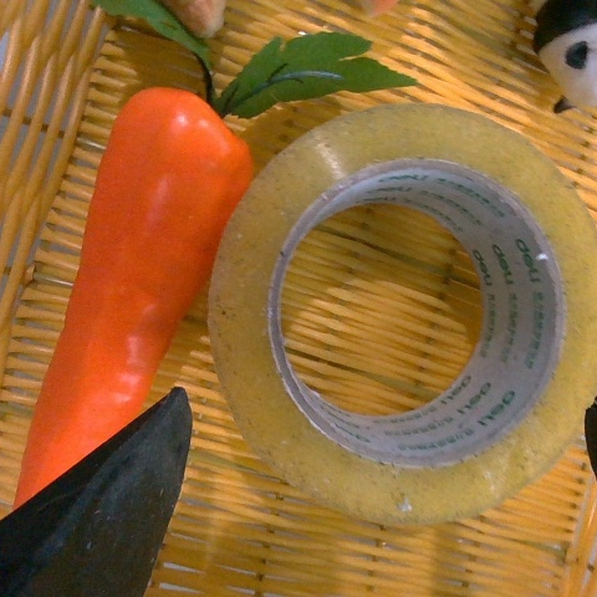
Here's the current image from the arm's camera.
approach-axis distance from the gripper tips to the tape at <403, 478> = 10 mm.
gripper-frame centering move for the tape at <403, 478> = 7 mm to the right, then 32 mm down.
